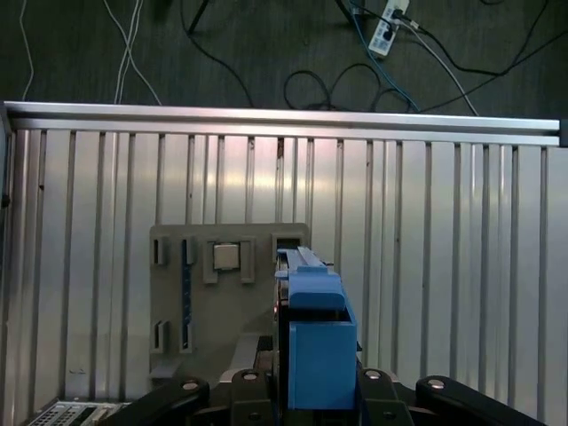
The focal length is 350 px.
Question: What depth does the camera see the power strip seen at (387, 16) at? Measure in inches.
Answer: around 50.9 in

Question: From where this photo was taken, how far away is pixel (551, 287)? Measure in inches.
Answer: around 18.5 in

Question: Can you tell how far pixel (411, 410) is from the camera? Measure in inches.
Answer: around 4.2 in

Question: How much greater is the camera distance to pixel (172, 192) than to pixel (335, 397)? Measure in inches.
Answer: around 14.3 in

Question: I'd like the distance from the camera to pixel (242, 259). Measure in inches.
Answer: around 17.8 in

